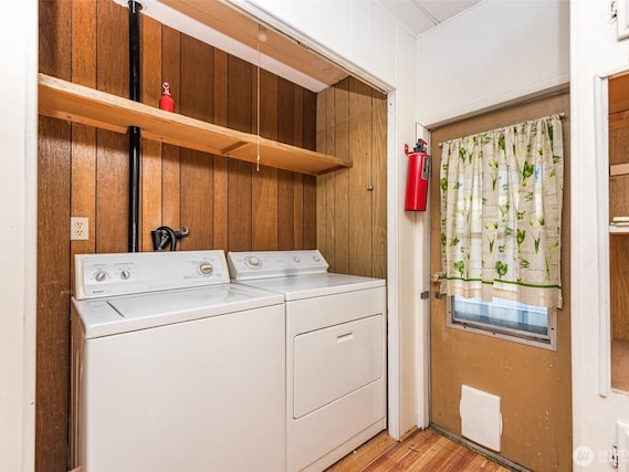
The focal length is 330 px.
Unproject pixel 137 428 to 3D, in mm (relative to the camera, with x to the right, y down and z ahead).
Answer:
(-593, 645, 1109)

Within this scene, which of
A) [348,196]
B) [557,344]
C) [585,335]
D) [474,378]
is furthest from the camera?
[348,196]

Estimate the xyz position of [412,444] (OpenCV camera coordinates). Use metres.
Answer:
(0.58, 1.24, 1.93)

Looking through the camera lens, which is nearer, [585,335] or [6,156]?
[6,156]

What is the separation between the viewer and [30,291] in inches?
35.9

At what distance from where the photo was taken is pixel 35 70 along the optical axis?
3.07 feet

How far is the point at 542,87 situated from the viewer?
157 centimetres

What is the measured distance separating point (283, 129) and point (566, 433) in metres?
2.43

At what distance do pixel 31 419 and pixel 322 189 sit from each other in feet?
6.73

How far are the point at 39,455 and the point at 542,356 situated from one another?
7.97 ft

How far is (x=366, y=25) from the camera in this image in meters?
1.77

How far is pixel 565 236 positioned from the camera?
5.09ft

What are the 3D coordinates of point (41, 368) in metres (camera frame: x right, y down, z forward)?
(-1.25, 0.61, 1.52)

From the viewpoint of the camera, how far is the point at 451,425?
6.55 ft

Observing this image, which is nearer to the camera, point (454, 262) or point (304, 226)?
point (454, 262)

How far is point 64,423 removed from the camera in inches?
62.0

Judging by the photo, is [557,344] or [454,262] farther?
[454,262]

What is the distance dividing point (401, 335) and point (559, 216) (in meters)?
1.05

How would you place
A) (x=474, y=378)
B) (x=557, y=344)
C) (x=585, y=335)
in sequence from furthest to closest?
(x=474, y=378) > (x=557, y=344) > (x=585, y=335)

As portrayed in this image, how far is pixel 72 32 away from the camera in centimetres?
161

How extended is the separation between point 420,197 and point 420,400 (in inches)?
51.2

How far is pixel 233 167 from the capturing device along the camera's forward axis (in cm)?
217

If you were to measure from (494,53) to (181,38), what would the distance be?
1.78 meters
